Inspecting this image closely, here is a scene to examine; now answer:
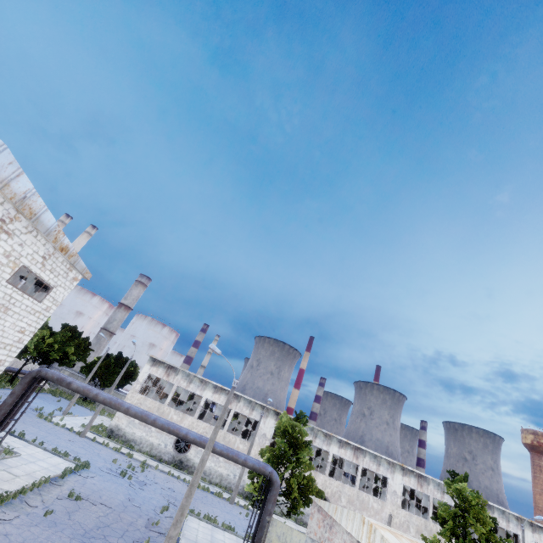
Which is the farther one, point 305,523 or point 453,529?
point 305,523

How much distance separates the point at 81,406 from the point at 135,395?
1796cm

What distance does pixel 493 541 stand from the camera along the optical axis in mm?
18891

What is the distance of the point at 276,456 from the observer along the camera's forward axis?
63.5 feet

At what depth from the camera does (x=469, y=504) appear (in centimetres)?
2081

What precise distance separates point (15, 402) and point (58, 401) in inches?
1143

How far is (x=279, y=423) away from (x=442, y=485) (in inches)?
1217

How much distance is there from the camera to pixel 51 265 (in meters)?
14.9

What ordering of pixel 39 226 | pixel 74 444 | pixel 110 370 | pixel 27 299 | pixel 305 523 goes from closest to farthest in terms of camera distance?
pixel 39 226
pixel 27 299
pixel 74 444
pixel 305 523
pixel 110 370

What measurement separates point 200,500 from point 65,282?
75.0 ft

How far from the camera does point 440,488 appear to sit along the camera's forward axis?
35562mm

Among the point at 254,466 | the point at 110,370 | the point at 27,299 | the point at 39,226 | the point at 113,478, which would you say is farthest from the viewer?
the point at 110,370

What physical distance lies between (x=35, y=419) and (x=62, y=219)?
54.4m

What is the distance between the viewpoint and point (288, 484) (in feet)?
59.9

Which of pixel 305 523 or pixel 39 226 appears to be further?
pixel 305 523

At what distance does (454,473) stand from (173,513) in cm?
2194

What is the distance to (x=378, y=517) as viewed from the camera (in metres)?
33.0

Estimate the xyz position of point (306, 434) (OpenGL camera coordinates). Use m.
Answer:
(2.74, -12.69, -21.09)

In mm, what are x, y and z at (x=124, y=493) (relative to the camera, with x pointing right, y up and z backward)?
(-10564, -15922, -19484)

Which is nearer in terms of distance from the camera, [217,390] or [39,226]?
[39,226]

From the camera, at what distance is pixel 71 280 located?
55.5 ft

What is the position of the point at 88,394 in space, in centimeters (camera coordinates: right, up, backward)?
(-1166, -782, -1731)

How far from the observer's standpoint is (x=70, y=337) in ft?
148
